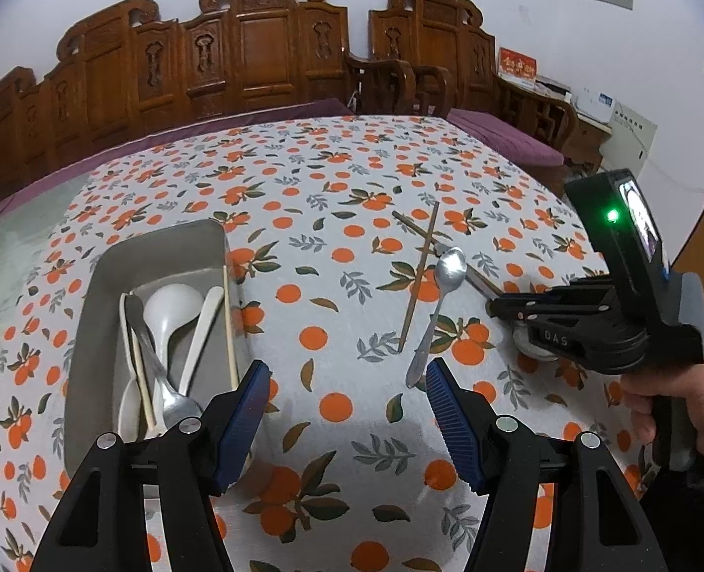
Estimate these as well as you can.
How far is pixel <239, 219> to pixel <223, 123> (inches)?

Approximately 34.1 inches

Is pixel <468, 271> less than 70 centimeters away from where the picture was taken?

Yes

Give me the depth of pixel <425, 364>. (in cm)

Approximately 21.4 centimeters

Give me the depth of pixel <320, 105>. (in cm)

Approximately 105.2 centimeters

